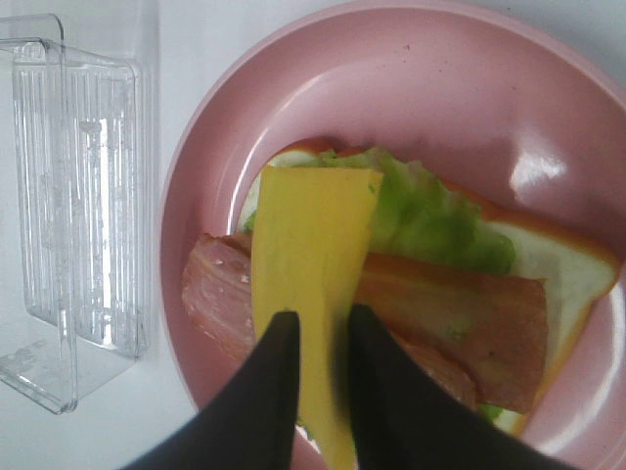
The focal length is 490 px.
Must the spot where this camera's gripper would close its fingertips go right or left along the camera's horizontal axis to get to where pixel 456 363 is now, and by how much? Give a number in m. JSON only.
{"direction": "right", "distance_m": 0.045}

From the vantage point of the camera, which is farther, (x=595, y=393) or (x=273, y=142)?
(x=273, y=142)

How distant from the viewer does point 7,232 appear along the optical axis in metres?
0.342

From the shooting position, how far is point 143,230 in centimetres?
27.5

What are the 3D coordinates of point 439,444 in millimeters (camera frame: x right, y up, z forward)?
(17, -30, 65)

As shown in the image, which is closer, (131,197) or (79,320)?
(131,197)

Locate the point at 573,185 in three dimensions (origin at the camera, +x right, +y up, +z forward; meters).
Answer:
(0.080, 0.010, 0.152)

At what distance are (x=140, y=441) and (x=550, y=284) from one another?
26.6 cm

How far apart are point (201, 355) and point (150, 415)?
0.097 m

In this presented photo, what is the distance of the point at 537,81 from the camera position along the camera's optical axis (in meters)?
0.148

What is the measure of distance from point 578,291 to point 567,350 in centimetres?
2.0

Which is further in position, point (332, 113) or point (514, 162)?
point (332, 113)

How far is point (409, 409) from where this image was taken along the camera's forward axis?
0.245 ft

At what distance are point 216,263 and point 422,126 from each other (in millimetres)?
98

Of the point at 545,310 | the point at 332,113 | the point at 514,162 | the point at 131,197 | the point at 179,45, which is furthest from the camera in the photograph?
the point at 131,197

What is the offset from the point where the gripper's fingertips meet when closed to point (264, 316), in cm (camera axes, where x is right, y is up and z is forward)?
(-1.6, 0.0, 3.2)

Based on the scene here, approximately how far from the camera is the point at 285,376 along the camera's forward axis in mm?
89

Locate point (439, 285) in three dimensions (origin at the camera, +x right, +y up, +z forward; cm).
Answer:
(4.0, -2.2, 15.6)

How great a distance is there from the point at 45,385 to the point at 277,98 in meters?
0.205

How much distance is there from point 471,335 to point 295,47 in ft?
0.381

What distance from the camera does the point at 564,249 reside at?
0.144 meters

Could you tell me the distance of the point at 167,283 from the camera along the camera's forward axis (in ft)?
0.740

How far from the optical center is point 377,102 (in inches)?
7.23

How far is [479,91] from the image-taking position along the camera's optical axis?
0.534ft

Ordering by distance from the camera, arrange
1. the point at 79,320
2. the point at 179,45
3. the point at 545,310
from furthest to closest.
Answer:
the point at 79,320 → the point at 179,45 → the point at 545,310

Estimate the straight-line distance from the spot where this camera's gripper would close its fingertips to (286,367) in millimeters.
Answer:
30

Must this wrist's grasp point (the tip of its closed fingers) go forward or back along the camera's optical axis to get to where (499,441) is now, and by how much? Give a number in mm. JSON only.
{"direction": "back", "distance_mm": 55}
